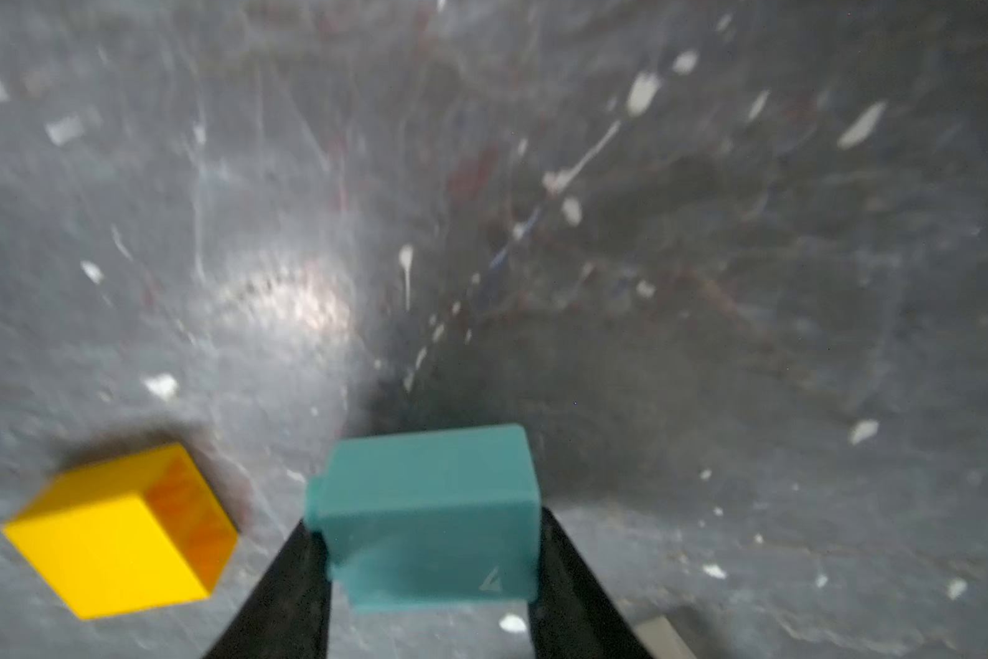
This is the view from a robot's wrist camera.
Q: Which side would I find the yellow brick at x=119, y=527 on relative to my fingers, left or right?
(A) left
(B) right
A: (A) left
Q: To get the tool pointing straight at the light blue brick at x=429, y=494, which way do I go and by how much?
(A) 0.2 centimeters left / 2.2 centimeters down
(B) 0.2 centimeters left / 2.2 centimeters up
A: (B) 0.2 centimeters left / 2.2 centimeters up
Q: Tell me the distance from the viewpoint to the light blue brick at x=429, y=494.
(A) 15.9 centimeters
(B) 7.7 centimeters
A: (B) 7.7 centimeters
